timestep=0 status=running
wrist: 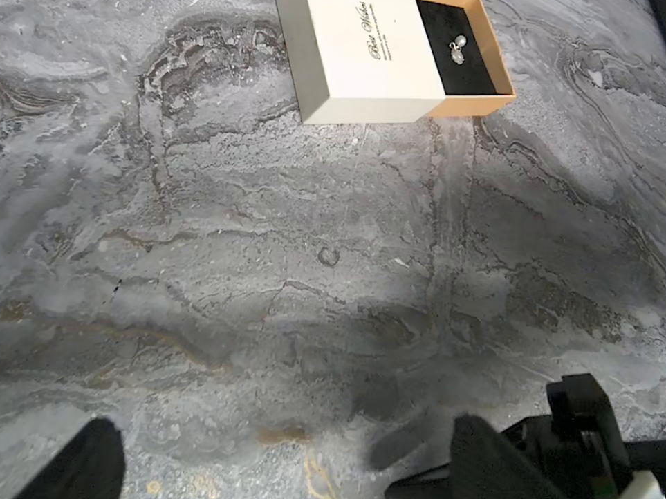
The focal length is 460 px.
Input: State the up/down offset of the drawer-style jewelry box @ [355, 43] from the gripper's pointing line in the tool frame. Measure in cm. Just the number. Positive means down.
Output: -3.1
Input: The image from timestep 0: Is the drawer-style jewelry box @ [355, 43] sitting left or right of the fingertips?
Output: right
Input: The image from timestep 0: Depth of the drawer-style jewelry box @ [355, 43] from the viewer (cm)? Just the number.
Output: 28.9
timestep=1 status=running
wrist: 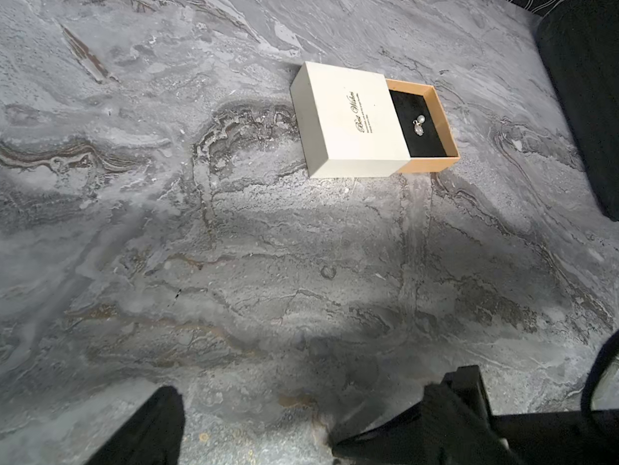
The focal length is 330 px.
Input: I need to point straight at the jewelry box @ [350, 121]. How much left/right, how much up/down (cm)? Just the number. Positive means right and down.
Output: 4.1, -2.5
